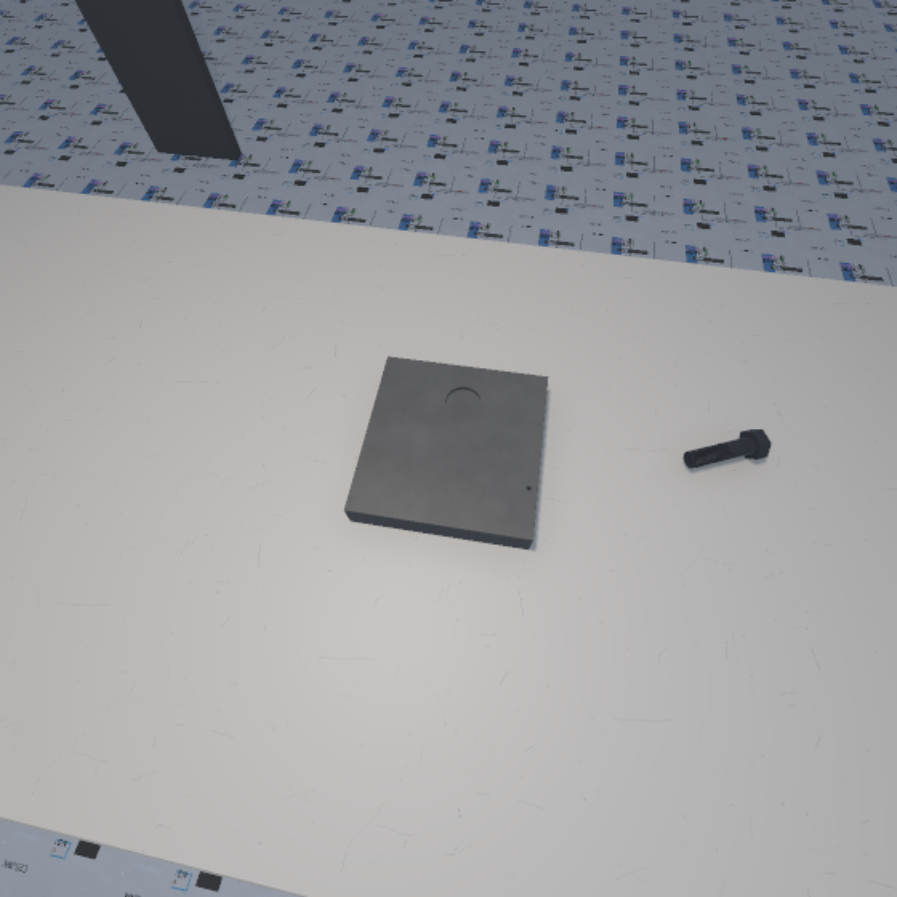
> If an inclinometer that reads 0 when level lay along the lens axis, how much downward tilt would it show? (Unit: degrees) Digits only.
63
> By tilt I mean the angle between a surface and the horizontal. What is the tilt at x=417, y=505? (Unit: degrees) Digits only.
0
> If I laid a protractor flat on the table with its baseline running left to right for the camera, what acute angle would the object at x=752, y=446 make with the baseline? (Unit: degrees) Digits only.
14
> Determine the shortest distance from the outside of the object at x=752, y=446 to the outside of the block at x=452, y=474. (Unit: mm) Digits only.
158
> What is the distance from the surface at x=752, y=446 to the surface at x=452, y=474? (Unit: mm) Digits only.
330
